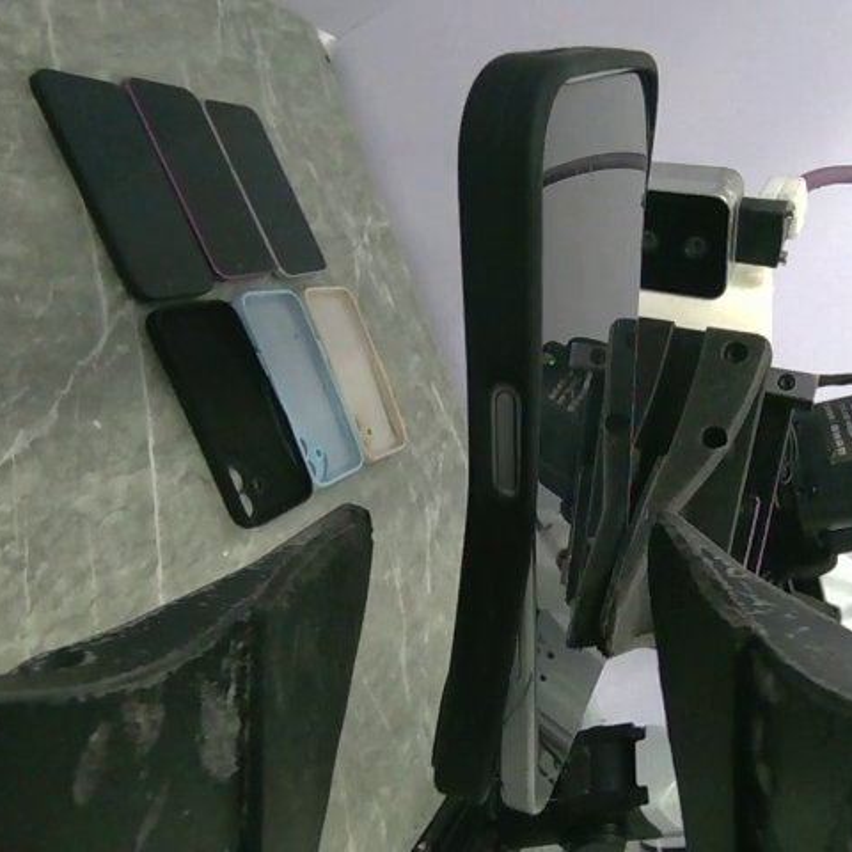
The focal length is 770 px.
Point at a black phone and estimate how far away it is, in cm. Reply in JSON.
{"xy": [236, 123], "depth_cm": 61.0}
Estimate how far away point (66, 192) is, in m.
0.446
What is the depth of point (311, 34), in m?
0.780
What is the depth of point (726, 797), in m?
0.088
